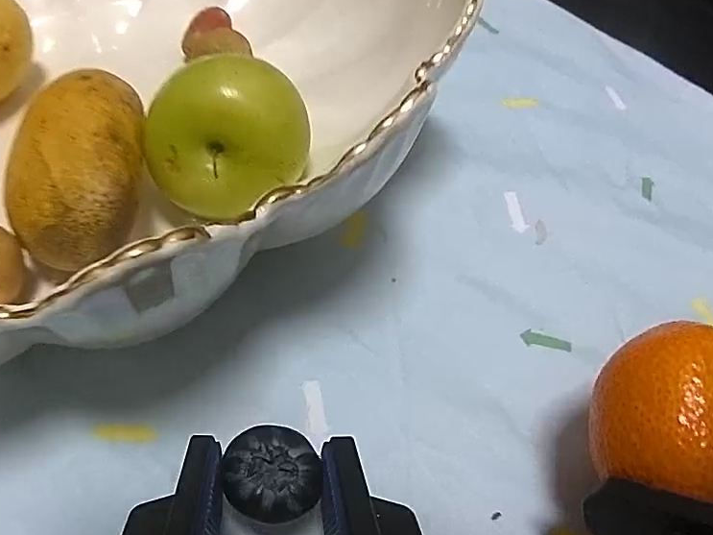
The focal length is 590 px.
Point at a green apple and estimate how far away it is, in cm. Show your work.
Location: (227, 134)
Edges: (153, 177), (296, 87)
Apparent size = sqrt((296 - 153)**2 + (177 - 87)**2) = 169 px
Real size ~ 4.7 cm
Depth = focal length * real size / apparent size = 590 * 4.7 / 169 = 16.4 cm
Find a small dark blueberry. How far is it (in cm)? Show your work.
Location: (272, 480)
Edges: (266, 425), (278, 525)
Apparent size = sqrt((278 - 266)**2 + (525 - 425)**2) = 101 px
Real size ~ 2.1 cm
Depth = focal length * real size / apparent size = 590 * 2.1 / 101 = 12.3 cm
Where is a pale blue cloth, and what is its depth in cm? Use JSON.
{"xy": [612, 171], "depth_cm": 19.4}
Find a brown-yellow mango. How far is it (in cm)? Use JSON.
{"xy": [77, 168], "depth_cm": 14.1}
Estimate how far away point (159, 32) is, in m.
0.25
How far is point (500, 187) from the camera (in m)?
0.19
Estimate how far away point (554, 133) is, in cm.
20.6
